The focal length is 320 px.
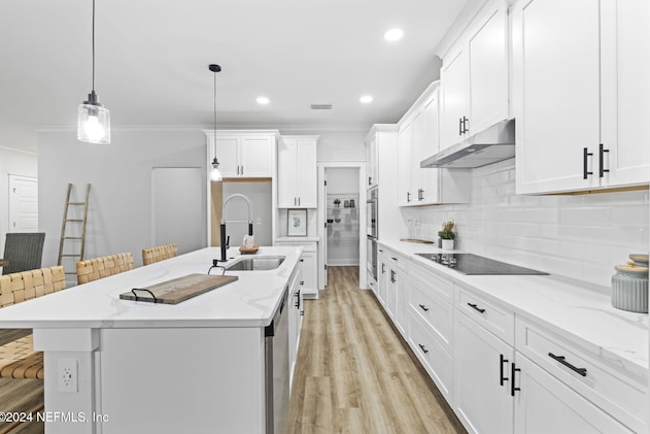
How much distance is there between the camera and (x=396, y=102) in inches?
169

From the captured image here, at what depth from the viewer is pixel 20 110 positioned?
4.57 metres

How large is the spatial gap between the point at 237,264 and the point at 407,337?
1.64 m

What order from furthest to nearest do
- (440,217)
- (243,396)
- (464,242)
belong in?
(440,217) > (464,242) > (243,396)

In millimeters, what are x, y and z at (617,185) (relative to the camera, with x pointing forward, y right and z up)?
(1149, 1035, 113)

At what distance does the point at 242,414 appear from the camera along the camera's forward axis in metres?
1.14

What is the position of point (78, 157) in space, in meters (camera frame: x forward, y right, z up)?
(5.30, -4.03, 0.98)

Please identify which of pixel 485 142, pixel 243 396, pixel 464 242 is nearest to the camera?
pixel 243 396

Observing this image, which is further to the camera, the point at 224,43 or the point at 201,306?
the point at 224,43

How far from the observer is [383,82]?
3634 mm

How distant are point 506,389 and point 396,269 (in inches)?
77.7

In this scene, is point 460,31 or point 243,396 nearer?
point 243,396

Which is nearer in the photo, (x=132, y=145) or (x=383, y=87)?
(x=383, y=87)

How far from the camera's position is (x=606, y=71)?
3.85ft

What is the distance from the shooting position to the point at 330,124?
522cm

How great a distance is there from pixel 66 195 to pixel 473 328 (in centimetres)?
619

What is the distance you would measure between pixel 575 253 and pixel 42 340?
237cm

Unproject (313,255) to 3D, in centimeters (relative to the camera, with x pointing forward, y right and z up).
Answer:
(476, -17, -56)

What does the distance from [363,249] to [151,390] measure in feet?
14.3

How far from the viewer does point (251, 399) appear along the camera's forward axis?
1.15 meters

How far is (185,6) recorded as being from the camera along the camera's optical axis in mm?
2274

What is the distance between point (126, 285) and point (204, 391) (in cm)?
82

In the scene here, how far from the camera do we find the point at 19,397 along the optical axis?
2178mm
